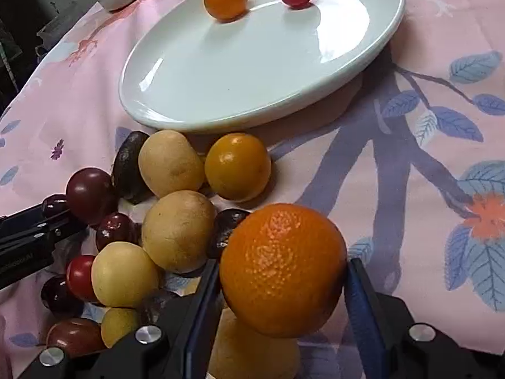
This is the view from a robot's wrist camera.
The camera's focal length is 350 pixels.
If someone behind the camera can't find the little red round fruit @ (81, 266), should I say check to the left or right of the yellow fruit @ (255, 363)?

left

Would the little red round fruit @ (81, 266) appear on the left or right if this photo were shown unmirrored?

left

